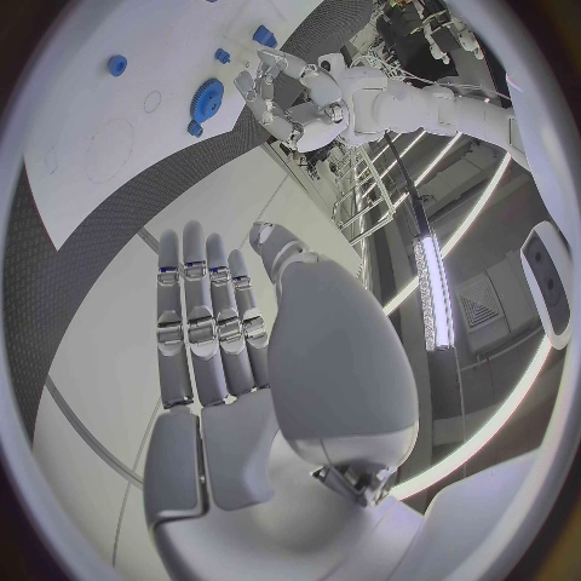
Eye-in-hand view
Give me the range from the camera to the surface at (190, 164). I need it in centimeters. The depth is 26.6 centimeters.
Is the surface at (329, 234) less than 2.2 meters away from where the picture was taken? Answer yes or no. yes
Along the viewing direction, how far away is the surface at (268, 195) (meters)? About 1.001 meters.
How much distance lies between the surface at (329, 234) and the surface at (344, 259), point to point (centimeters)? Approximately 19.8 centimeters.
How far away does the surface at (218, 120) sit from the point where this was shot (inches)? Close to 9.1 inches.
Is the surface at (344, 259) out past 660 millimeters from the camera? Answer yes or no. yes
